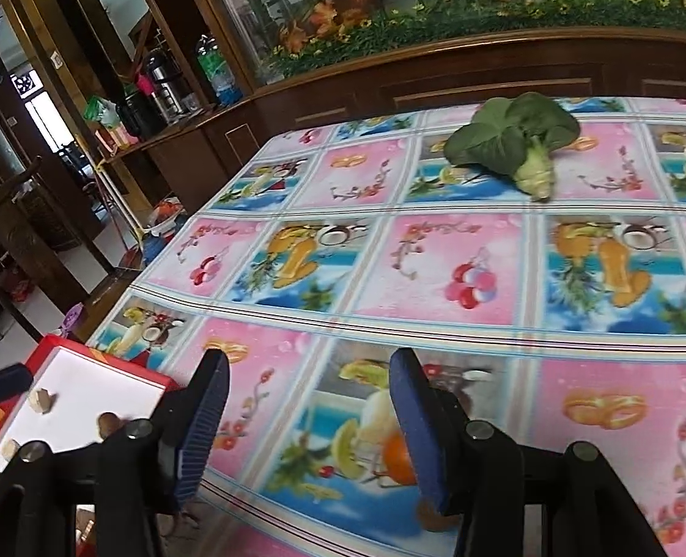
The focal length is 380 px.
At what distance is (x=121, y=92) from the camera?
5.463 feet

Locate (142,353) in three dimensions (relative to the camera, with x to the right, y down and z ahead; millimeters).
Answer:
(-203, 79, 340)

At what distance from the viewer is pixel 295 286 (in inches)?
13.39

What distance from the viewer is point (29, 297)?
2.850 meters

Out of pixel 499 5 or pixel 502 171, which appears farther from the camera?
pixel 499 5

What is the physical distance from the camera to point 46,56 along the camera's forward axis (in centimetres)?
135.2

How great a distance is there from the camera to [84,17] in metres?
1.363

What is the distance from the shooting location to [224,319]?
33.8cm

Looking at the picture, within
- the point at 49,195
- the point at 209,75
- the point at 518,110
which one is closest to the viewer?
the point at 518,110

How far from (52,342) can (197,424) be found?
42.6 cm

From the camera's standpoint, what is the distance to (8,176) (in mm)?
3062

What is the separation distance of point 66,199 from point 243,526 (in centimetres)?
376.9

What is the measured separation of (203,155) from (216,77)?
0.336 metres

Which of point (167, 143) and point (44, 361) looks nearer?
point (44, 361)

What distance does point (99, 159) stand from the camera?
179.6 cm

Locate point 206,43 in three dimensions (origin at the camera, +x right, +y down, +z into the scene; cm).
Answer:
(-50.7, -90.9, 117.9)

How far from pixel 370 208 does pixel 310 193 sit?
0.340 feet

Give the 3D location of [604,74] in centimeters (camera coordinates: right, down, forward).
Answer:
(80.7, -59.0, 80.3)

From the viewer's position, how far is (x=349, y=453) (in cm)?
20.8

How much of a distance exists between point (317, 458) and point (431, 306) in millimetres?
133

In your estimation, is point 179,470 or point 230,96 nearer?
point 179,470

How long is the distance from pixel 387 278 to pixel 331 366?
88mm

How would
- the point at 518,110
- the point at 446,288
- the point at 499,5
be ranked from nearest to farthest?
the point at 446,288
the point at 518,110
the point at 499,5
